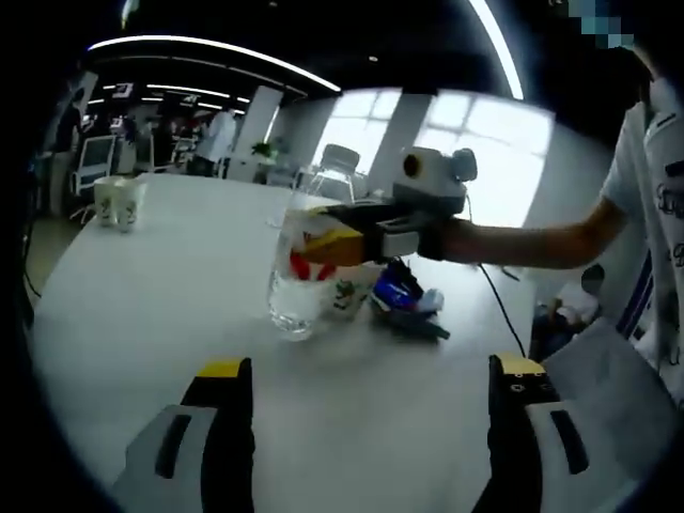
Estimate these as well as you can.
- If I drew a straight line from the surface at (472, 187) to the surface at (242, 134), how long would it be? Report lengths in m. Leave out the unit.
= 4.85
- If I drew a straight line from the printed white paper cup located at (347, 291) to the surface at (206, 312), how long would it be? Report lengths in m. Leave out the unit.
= 0.16
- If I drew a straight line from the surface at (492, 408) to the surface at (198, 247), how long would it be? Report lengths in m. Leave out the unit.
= 0.40
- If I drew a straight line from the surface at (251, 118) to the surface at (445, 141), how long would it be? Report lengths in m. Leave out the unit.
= 4.31
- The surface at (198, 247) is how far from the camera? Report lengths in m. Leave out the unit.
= 0.29
